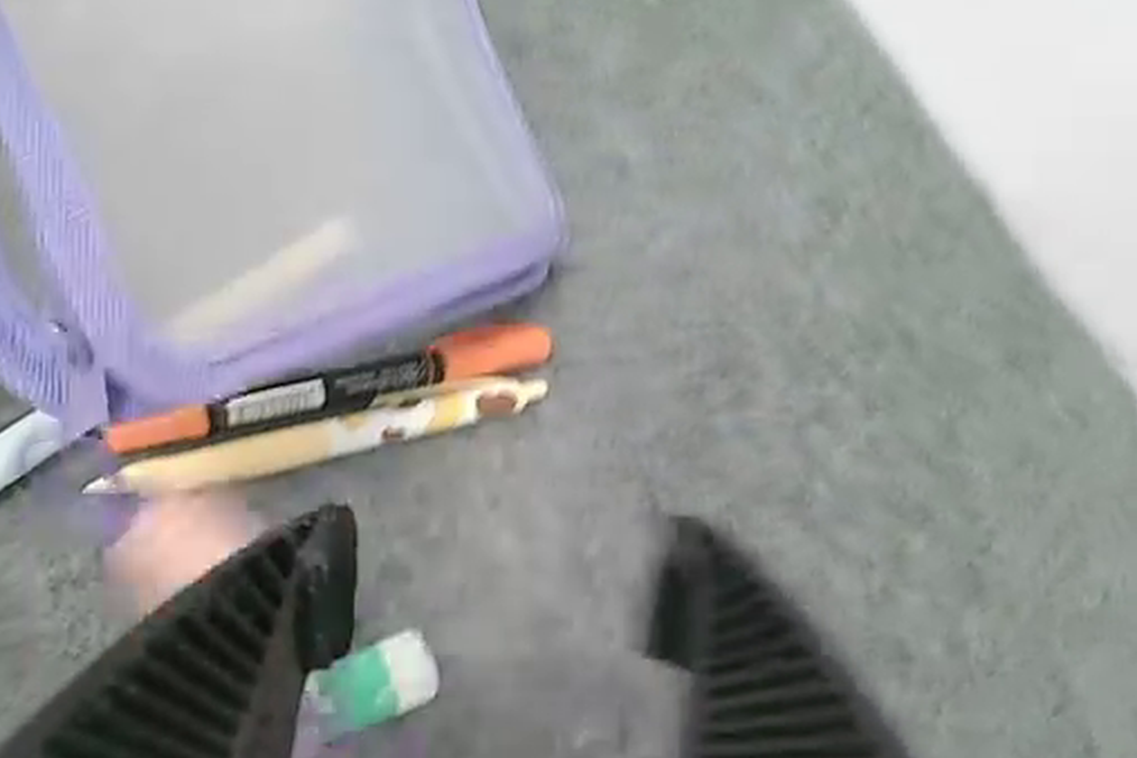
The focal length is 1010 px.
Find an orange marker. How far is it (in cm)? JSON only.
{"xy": [503, 346], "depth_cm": 32.5}
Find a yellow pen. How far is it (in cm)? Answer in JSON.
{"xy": [449, 407], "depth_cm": 31.2}
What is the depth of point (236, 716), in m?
0.094
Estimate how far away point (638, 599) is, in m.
0.329
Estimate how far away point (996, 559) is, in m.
0.398
